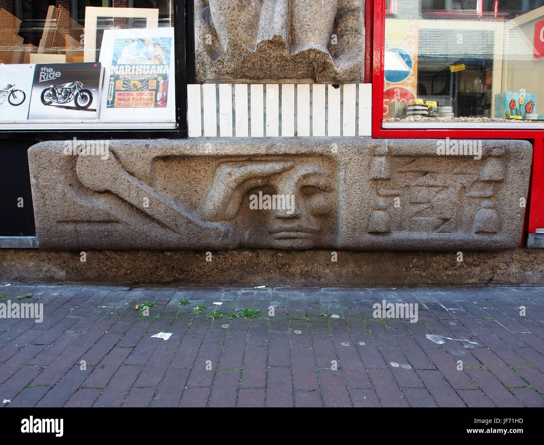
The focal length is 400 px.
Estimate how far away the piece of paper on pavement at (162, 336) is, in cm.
299.2
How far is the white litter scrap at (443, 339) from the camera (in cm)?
295.5
